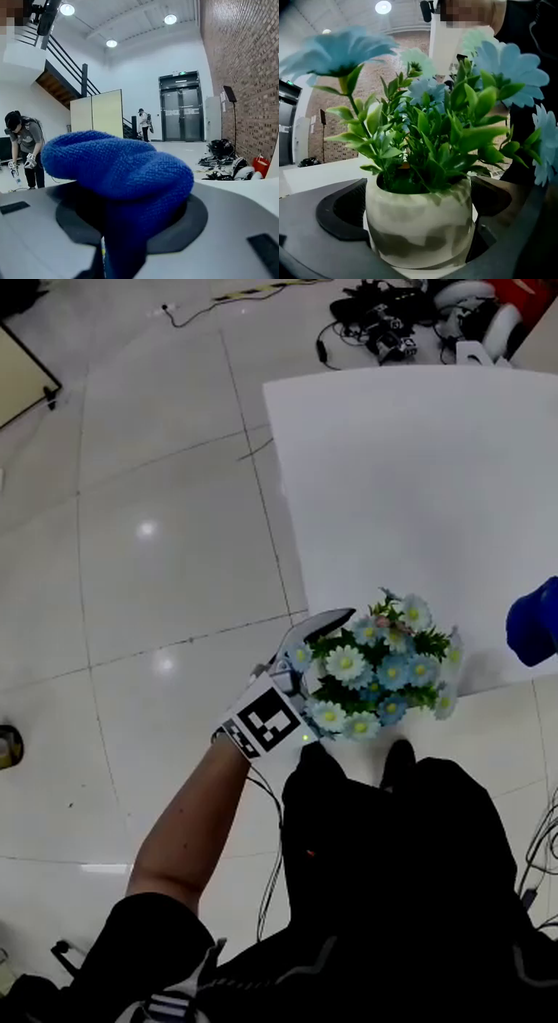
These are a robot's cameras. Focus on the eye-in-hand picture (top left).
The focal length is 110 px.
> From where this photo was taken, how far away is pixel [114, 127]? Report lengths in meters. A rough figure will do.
2.43 meters
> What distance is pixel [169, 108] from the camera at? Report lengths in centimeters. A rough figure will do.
511 centimeters
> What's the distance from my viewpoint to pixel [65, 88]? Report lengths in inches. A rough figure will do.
112 inches
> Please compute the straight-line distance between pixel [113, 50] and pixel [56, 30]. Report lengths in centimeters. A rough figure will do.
362 centimeters
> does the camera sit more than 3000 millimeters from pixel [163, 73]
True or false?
true
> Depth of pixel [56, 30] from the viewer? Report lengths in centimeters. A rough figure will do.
243 centimeters
